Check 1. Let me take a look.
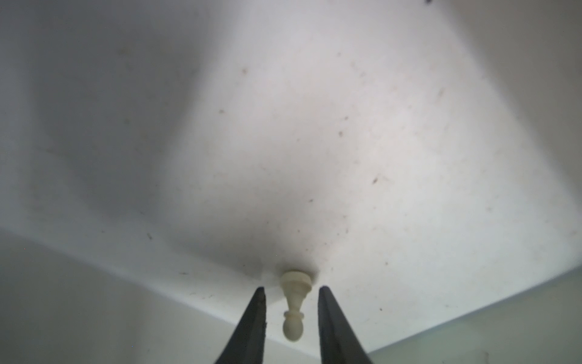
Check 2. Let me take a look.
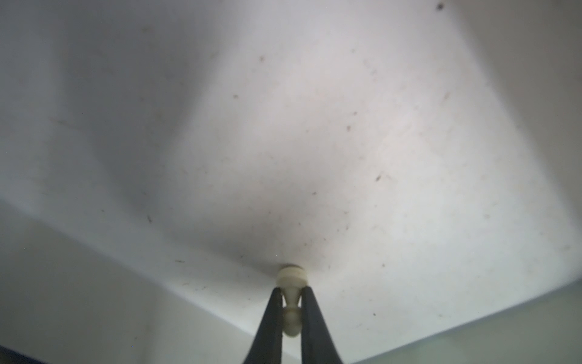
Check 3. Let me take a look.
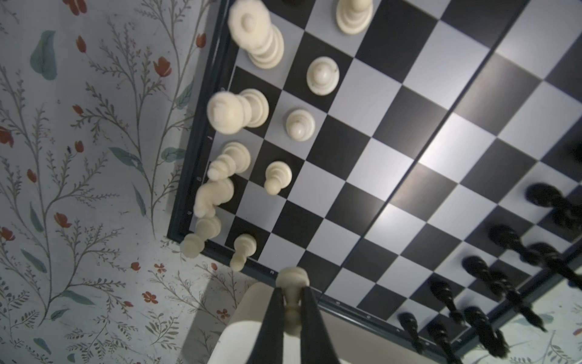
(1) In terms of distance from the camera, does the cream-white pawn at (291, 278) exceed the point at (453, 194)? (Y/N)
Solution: N.
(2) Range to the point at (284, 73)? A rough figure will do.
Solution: 11 cm from the camera.
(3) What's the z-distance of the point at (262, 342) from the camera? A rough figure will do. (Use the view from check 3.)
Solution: It's about 6 cm away.
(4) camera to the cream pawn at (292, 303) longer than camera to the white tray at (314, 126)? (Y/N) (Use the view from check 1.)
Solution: Y.
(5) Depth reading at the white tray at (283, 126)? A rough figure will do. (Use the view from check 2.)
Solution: The depth is 7 cm.
